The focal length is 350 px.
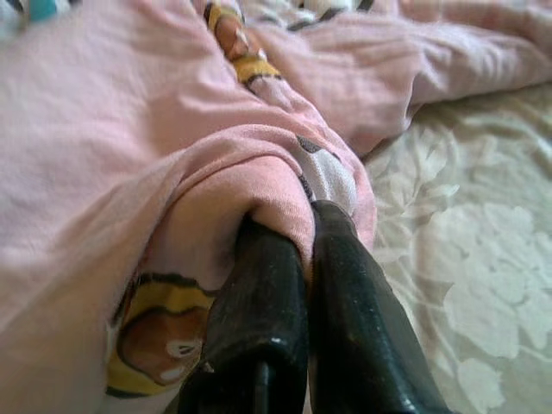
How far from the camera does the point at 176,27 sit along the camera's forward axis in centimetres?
20.2

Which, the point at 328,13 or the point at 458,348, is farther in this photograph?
the point at 328,13

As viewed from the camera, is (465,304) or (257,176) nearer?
(257,176)

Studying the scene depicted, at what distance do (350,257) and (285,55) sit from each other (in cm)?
20.5

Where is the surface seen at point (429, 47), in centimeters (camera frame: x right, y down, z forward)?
(11.7, -11.8, 25.6)

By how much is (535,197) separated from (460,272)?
10.7 cm

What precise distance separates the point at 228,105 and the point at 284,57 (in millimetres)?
77

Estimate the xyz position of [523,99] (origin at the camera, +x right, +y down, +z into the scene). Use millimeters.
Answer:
(239, -100, 323)

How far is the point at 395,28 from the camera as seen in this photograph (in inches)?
10.39

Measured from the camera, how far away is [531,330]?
0.743 ft

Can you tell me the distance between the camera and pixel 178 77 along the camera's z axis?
7.57 inches

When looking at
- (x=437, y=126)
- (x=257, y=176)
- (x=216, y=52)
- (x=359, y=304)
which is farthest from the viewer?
(x=437, y=126)

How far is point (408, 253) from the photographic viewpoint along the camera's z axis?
0.791 ft

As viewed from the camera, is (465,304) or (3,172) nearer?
(3,172)

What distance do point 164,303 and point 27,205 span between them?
93 mm

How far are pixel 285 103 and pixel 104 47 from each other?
0.348 feet

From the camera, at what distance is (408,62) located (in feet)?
0.792

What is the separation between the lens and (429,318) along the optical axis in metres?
0.222

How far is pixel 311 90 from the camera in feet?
0.747

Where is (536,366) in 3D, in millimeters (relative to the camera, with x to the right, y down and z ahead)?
(168, 103, 217)

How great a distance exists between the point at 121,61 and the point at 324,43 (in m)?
0.142

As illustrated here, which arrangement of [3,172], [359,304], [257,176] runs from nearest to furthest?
[359,304] < [257,176] < [3,172]

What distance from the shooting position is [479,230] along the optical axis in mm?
257
